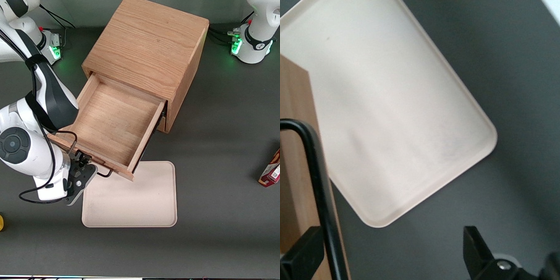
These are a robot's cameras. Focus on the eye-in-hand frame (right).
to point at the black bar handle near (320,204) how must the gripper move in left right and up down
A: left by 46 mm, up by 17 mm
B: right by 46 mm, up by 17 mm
A
